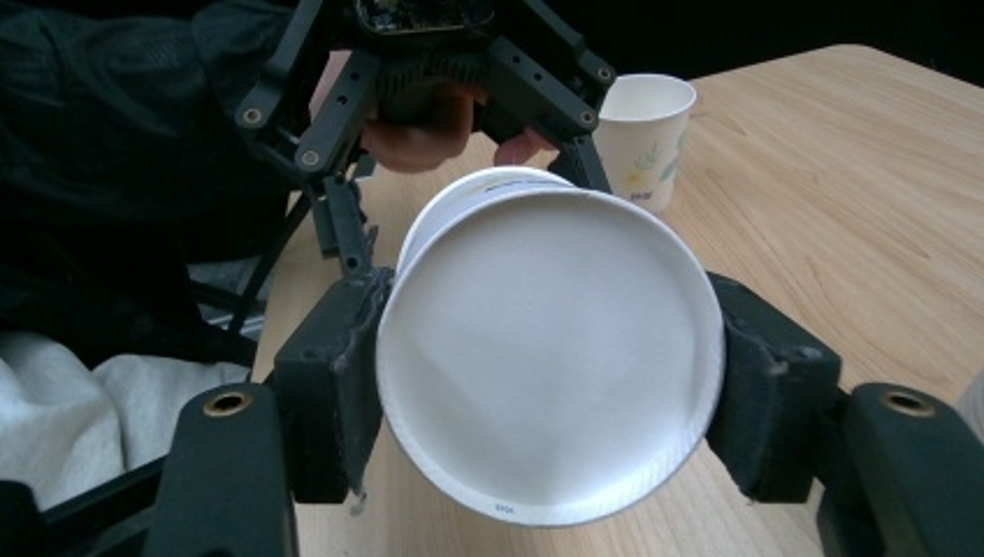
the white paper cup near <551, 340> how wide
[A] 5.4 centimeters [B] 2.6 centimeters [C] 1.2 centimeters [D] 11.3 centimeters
[A]
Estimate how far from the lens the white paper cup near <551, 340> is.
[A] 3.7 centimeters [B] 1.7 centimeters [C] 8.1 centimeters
[C]
